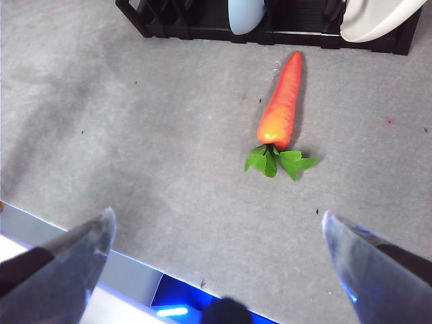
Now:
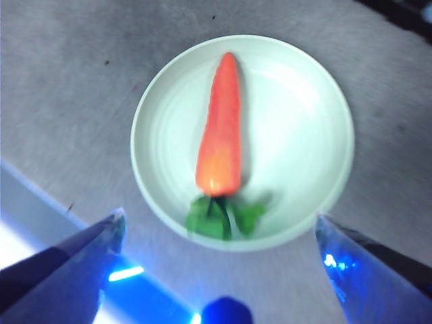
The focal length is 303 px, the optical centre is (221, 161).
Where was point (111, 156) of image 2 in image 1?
[94, 186]
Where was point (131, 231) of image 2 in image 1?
[115, 229]
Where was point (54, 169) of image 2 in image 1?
[63, 207]
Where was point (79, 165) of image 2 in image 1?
[77, 199]
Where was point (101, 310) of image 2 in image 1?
on the gripper
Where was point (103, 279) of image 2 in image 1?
on the gripper
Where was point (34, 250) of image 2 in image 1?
hidden
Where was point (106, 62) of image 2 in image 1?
[81, 132]
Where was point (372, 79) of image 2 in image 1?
[234, 79]
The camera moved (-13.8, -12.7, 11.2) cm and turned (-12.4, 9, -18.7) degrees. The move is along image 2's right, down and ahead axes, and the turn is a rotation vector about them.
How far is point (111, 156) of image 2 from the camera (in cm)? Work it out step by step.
In image 1: (94, 186)
Lens distortion: small
Without the rotation = (94, 186) rotated by (12.4, -9, 18.7) degrees = (40, 65)
Disparity in y = 65 - 156 = -91 px
Pixels from centre = 65 - 161 = -96 px
Depth = (focal length · move down - pixels from centre · move ahead) / disparity = (303 · (-12.7) - (-96) · 11.2) / (-91) = (-3848.1 - (-1075.2)) / (-91) = -2772.9 / (-91) = 30.5 cm
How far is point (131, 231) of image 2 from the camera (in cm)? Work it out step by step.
In image 1: (115, 229)
Lens distortion: small
Without the rotation = (115, 229) rotated by (12.4, -9, 18.7) degrees = (54, 118)
Disparity in y = 118 - 231 = -113 px
Pixels from centre = 118 - 161 = -43 px
Depth = (focal length · move down - pixels from centre · move ahead) / disparity = (303 · (-12.7) - (-43) · 11.2) / (-113) = (-3848.1 - (-481.6)) / (-113) = -3366.5 / (-113) = 29.8 cm
